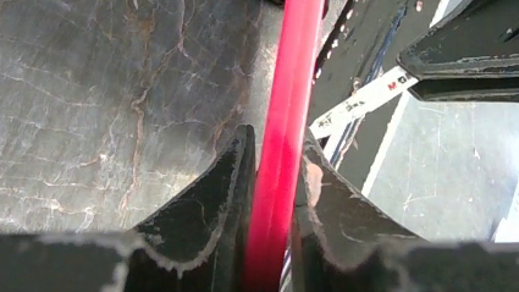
the pink strip fingertip range ... 0.053 meters
